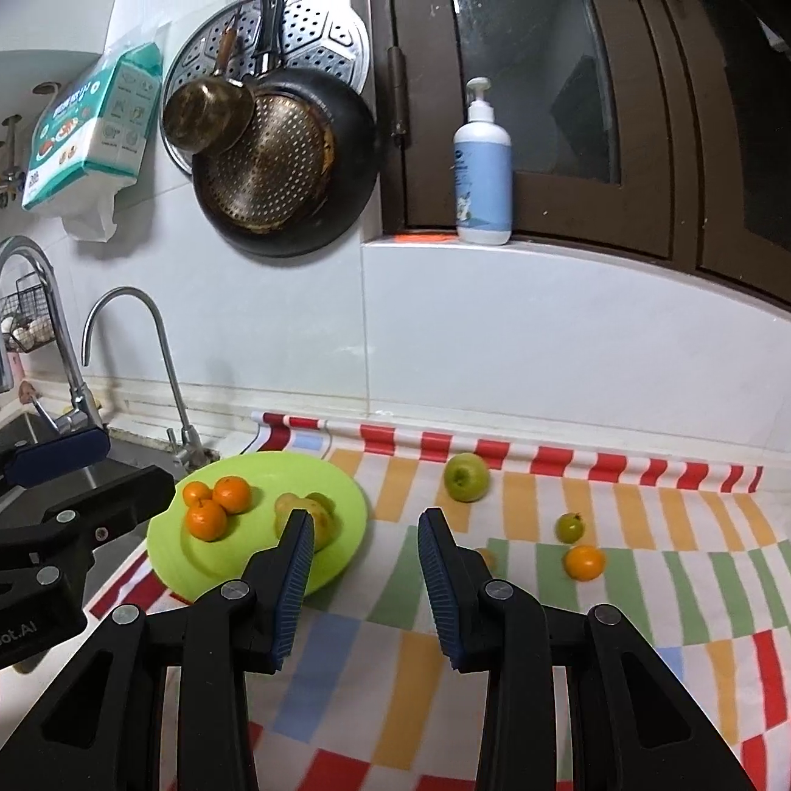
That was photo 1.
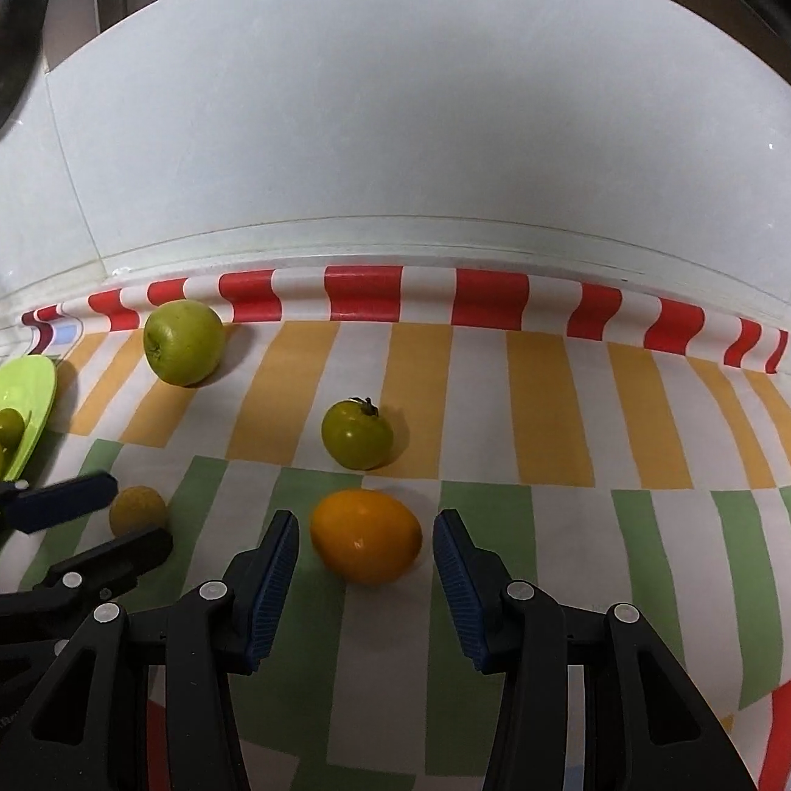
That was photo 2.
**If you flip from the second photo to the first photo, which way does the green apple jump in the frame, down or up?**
down

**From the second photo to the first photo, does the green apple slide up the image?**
no

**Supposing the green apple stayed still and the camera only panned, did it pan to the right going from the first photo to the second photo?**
yes

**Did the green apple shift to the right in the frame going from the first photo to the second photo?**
no

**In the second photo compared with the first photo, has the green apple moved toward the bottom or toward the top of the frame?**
toward the top

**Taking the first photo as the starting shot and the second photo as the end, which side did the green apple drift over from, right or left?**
right

